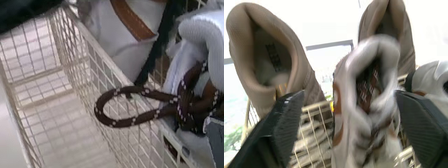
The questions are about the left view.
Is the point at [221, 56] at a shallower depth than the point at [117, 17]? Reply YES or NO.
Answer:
YES
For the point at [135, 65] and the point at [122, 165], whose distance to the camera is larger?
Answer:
the point at [122, 165]
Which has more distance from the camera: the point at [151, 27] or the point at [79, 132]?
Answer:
the point at [79, 132]
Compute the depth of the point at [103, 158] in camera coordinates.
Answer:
299 mm
